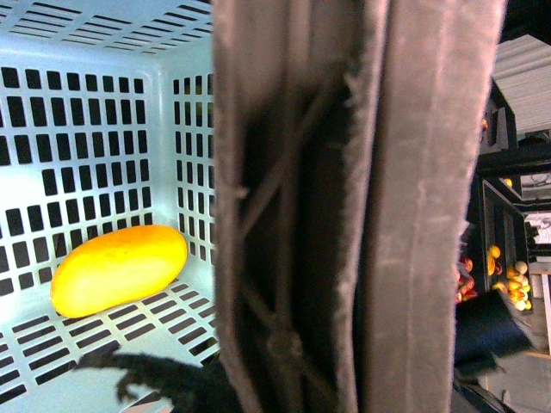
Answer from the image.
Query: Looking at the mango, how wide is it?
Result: approximately 6.3 cm
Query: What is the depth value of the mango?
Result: approximately 28.8 cm
